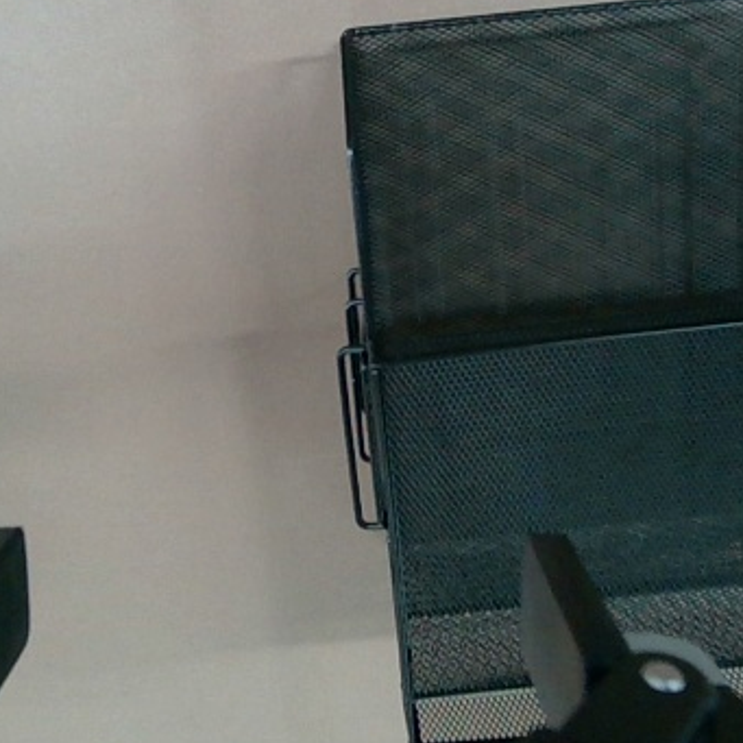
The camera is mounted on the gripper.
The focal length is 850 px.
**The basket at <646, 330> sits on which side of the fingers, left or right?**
Going by the photo, right.

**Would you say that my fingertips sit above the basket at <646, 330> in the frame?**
No.

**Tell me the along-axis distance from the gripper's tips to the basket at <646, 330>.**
Roughly 17.8cm ahead of the tips.

